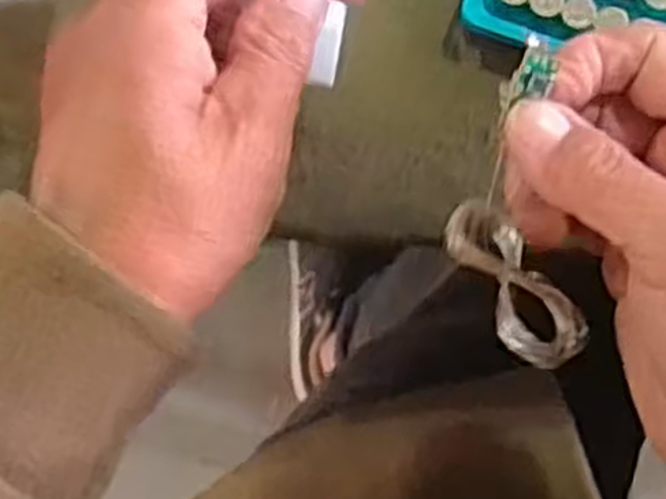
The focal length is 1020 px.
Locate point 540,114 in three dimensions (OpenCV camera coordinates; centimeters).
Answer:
(5.3, -3.4, 25.4)

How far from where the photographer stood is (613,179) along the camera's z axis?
0.794 ft

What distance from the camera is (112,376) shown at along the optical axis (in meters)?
0.268

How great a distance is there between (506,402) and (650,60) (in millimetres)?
216

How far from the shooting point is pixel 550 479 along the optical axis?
40.0 cm

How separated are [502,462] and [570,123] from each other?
200 millimetres

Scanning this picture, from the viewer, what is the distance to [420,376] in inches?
18.23

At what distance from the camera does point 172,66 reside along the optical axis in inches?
10.42

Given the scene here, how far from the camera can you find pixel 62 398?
0.865 ft

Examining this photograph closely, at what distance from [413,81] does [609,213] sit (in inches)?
4.87

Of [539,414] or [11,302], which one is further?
[539,414]

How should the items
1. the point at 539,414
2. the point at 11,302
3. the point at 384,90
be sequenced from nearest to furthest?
the point at 11,302, the point at 384,90, the point at 539,414

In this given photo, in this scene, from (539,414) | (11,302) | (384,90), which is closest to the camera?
(11,302)

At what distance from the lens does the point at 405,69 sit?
1.144ft

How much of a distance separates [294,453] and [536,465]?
0.109 meters

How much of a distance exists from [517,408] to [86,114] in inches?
9.39

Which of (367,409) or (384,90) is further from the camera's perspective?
(367,409)

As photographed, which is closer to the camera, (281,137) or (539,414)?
(281,137)

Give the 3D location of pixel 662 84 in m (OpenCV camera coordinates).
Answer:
(0.087, -0.044, 0.260)

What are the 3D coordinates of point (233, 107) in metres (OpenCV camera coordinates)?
(-0.025, -0.037, 0.274)

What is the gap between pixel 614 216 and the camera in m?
0.241

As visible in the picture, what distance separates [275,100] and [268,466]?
0.227 meters

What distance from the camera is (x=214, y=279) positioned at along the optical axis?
276 mm
